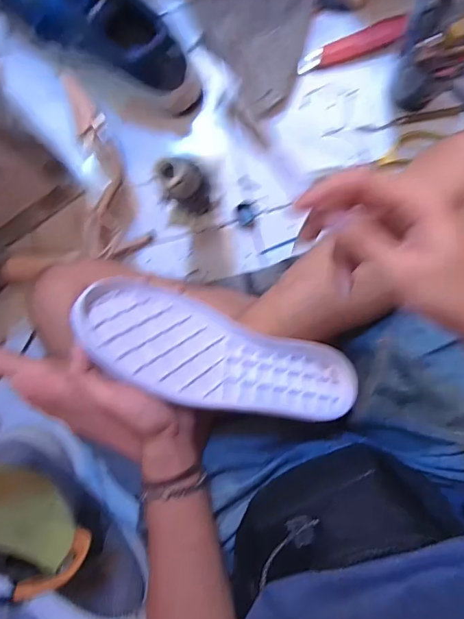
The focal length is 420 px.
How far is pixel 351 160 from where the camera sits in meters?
0.60

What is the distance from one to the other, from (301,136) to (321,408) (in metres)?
0.38

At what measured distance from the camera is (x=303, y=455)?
0.45 m

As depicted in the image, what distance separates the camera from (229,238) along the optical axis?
59.4 cm

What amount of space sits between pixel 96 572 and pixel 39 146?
20.87 inches

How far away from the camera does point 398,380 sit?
424 millimetres

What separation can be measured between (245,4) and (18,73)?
331mm

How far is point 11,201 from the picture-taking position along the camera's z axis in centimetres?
53.1

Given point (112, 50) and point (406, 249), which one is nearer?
point (406, 249)

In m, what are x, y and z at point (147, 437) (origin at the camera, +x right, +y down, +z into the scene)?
(-0.074, 0.114, 0.371)

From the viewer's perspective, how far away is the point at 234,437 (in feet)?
1.49

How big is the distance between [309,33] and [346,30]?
0.165ft

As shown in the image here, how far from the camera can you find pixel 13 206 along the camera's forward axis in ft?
1.77

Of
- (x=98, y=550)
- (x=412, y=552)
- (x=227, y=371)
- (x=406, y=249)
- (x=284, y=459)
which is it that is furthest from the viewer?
(x=98, y=550)

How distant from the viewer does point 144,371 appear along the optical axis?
1.214 ft

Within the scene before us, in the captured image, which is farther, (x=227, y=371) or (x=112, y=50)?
(x=112, y=50)

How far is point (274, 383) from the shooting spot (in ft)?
1.38

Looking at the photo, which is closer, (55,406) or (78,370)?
(78,370)

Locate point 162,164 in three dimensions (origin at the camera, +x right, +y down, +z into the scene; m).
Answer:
(-0.066, -0.138, 0.419)

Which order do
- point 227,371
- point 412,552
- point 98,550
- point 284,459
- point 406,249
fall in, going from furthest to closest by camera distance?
1. point 98,550
2. point 284,459
3. point 227,371
4. point 412,552
5. point 406,249

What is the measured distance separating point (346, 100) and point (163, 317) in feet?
1.35

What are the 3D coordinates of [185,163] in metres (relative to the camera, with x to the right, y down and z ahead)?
(-0.045, -0.142, 0.426)

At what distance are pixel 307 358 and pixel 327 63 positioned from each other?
41.8 centimetres
